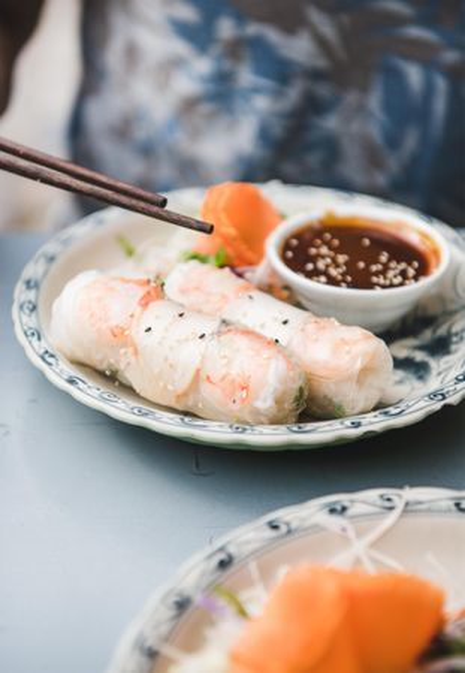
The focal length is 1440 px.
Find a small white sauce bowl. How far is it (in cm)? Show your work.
Position in the image: (355, 298)
Edge pixels: (274, 269), (446, 268)
Size in pixels = sqrt((446 - 274)**2 + (269 - 268)**2) = 172 px
Actual size ~ 7.3 cm
Distance = focal length * actual size / size in pixels = 1440 * 7.3 / 172 = 61.1 cm
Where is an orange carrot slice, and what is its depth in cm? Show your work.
Position in the image: (238, 222)
Edge pixels: (233, 183), (241, 265)
Size in pixels = sqrt((241 - 233)**2 + (265 - 183)**2) = 82 px
Actual size ~ 3.7 cm
Distance = focal length * actual size / size in pixels = 1440 * 3.7 / 82 = 65.0 cm
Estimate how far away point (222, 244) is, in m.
0.64
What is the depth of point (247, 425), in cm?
53.5
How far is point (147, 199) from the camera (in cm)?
59.2
